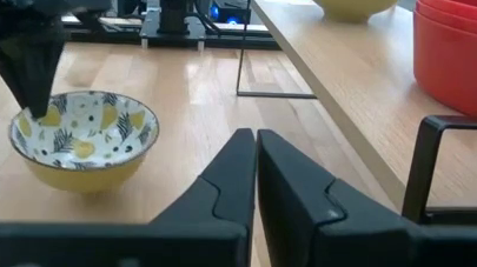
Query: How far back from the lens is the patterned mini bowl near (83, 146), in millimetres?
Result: Approximately 363 mm.
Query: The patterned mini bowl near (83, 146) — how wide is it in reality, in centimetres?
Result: Around 11.5 cm across.
